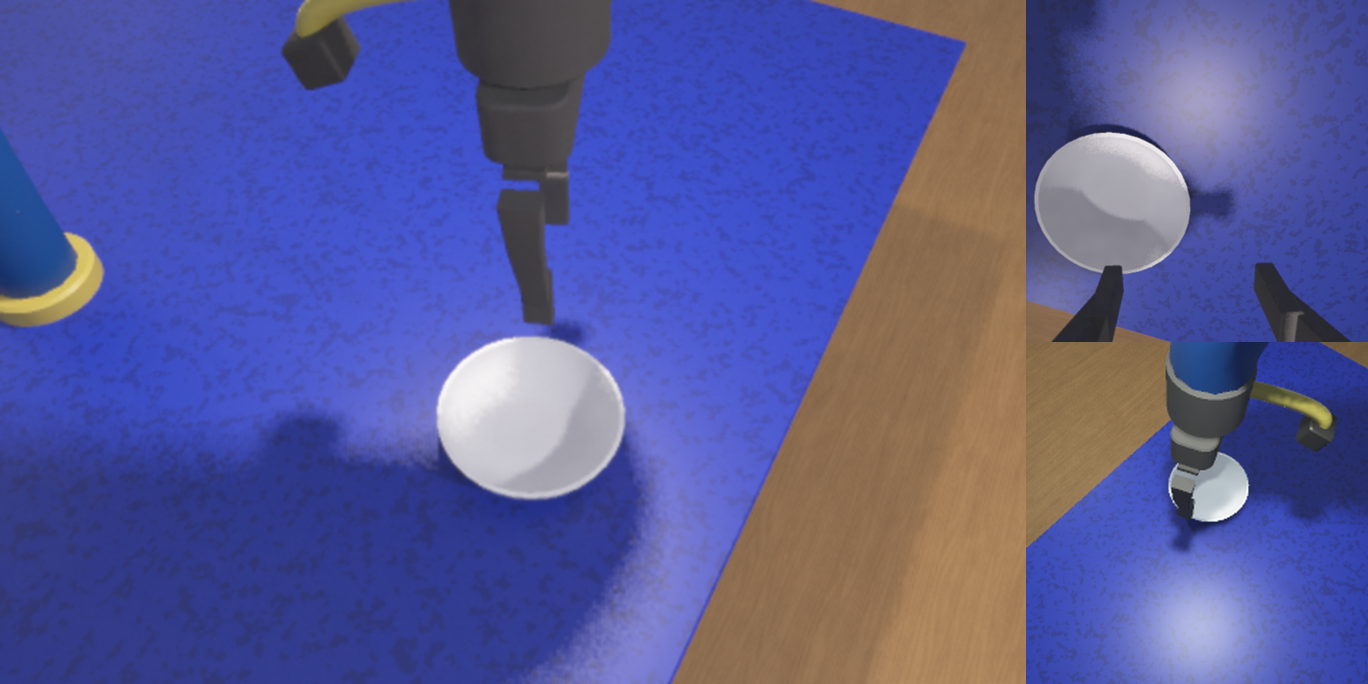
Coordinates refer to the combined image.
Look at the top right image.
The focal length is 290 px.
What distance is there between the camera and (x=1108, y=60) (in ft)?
0.767

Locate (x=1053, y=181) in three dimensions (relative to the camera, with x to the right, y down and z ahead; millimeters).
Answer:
(-121, 9, 236)

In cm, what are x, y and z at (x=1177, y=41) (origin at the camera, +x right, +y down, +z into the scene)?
(-1.6, -10.1, 23.6)

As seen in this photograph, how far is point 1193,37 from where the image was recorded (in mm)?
237

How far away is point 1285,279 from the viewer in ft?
1.042

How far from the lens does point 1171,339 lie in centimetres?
32.8

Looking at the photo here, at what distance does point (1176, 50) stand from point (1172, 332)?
11.50 inches

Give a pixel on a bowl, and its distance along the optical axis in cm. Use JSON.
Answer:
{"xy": [1112, 203], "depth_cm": 26.6}

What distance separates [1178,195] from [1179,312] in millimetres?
150

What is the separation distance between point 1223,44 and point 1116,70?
0.087 metres

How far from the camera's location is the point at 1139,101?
0.807 feet

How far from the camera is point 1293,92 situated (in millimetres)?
259

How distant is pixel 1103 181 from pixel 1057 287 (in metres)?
0.133

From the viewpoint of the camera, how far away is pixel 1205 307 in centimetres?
31.9

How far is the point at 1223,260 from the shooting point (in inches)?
11.93

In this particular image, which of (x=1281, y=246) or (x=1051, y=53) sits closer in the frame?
(x=1051, y=53)
